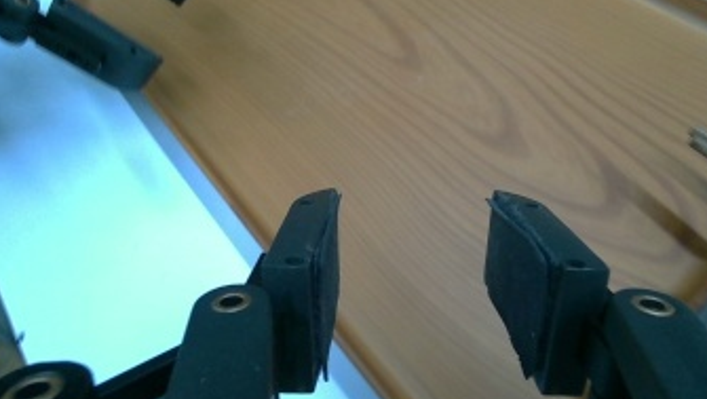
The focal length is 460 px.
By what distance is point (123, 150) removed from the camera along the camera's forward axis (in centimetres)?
23.3

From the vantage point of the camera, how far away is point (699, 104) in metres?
0.21

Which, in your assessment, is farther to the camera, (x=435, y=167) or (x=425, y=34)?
(x=425, y=34)

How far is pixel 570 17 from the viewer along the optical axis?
0.26m

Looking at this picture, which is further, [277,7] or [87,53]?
[277,7]

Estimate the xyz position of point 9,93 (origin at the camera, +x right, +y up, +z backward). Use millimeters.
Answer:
(-190, 58, -262)

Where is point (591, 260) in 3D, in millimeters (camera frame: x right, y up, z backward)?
(39, -10, -73)

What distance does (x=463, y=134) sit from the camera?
0.22 m

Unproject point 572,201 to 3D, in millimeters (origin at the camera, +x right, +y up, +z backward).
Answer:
(95, -1, -193)

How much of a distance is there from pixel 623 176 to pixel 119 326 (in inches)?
8.68

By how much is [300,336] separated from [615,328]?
49mm

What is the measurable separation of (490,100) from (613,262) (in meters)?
0.10

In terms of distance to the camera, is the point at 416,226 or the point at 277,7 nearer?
the point at 416,226

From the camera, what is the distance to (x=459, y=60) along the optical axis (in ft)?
0.81

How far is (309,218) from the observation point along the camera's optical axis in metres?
0.09

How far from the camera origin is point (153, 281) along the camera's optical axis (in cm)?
19.2

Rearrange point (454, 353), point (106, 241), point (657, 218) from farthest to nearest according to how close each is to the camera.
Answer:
point (106, 241)
point (657, 218)
point (454, 353)

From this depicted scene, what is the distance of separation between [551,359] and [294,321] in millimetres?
44

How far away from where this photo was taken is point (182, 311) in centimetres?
18.4

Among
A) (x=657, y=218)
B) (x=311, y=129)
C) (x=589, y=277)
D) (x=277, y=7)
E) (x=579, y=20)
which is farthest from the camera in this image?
(x=277, y=7)

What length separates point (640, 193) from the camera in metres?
0.19

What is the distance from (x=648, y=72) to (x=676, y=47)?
1.08 inches
